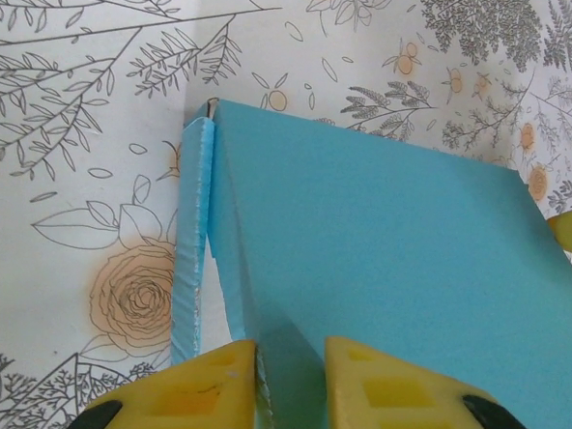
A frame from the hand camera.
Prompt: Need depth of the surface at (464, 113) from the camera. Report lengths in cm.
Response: It's roughly 24.3 centimeters from the lens.

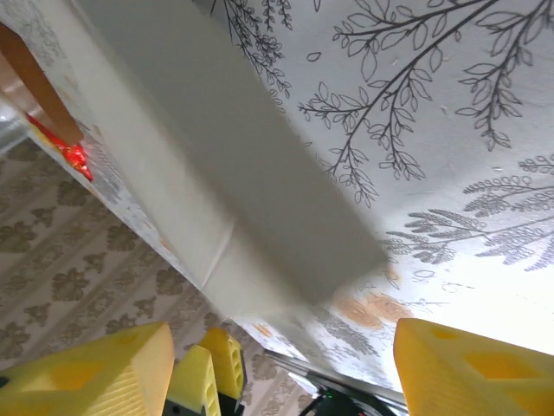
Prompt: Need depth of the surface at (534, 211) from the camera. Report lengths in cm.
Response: It's roughly 9.1 centimeters from the lens.

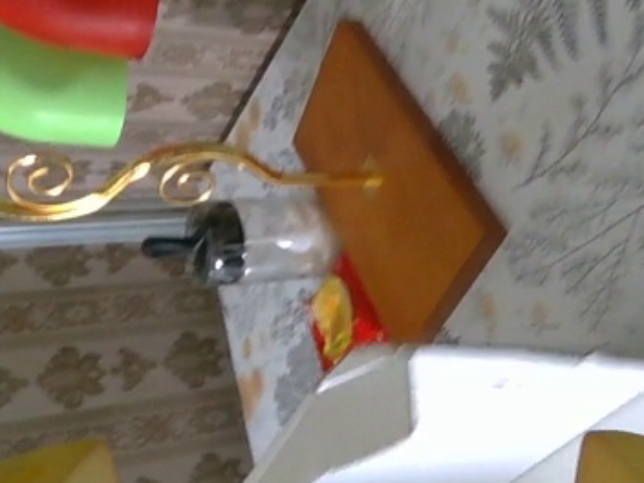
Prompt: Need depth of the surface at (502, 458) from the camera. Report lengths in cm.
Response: It's roughly 29.4 centimeters from the lens.

